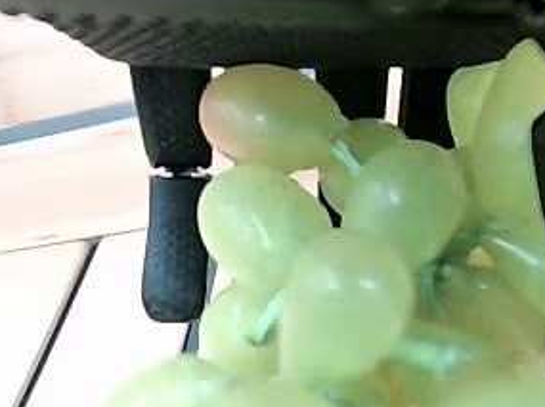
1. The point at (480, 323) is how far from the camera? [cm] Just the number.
8.5
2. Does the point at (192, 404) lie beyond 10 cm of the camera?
No.
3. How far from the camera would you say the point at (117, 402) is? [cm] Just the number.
8.0
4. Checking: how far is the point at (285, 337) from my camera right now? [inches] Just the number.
3.1
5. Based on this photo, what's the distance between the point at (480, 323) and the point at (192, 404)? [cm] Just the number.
4.4
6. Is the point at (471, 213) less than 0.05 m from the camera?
No.
